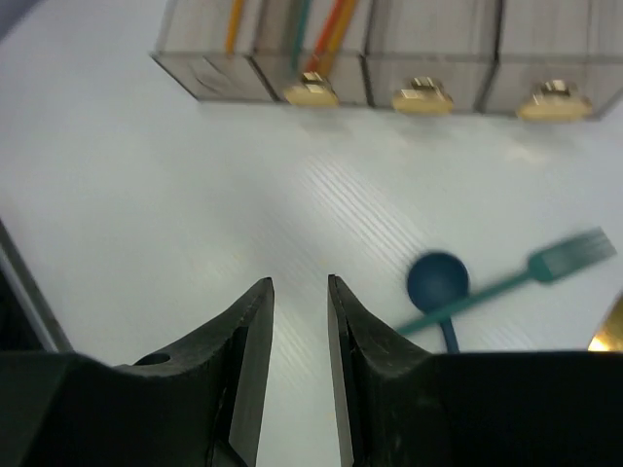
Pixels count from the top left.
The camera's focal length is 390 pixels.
Reading the objects left to right like words in a sentence, does the round-bowled blue spoon located at <437, 280> come before or after the thin teal fork located at <560, 255>?
Answer: before
Sweeping across the image from its right edge, which of the round-bowled blue spoon located at <437, 280> or the thin teal fork located at <560, 255> would the gripper draw level with first?
Answer: the thin teal fork
